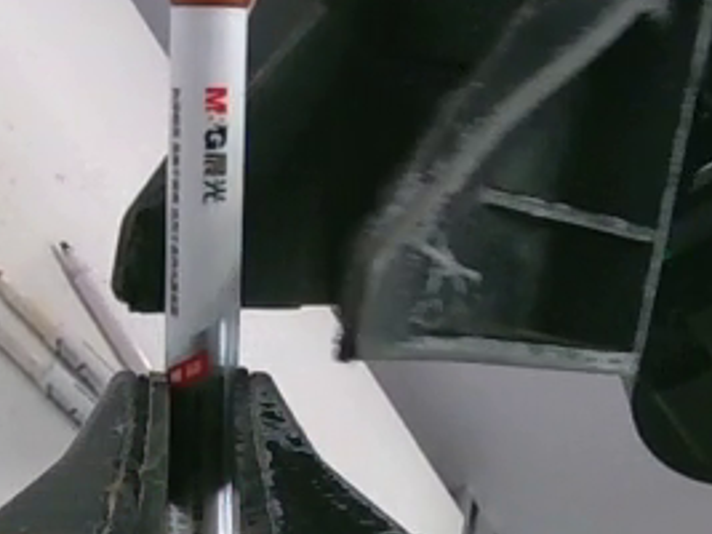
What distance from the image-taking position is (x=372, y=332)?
0.414 ft

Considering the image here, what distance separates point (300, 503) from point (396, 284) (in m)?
0.041

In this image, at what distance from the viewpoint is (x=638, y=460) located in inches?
27.55

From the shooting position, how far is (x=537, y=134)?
0.548 feet

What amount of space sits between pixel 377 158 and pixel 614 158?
0.045m

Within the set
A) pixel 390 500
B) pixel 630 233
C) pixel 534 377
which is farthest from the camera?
pixel 534 377

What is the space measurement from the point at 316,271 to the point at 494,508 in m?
0.566

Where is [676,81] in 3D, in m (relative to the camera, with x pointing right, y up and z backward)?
(0.052, 0.031, -0.182)

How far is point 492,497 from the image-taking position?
0.723m

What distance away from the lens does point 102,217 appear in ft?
1.495

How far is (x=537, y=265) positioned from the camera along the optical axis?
0.174 meters

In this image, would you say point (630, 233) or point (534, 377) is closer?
point (630, 233)

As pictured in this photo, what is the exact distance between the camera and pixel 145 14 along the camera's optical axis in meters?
0.644

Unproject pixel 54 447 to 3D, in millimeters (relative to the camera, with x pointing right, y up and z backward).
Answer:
(-102, -61, -344)

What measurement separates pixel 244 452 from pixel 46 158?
0.348 meters

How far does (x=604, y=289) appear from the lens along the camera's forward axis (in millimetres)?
179

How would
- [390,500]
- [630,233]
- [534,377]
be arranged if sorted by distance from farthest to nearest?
[534,377] → [390,500] → [630,233]

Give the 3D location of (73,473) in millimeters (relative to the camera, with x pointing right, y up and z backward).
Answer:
(-27, -20, -99)

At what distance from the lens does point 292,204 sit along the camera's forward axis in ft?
0.587

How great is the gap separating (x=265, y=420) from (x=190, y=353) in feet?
0.078

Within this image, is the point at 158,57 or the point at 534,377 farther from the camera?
the point at 534,377

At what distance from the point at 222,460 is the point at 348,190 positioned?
0.070 metres
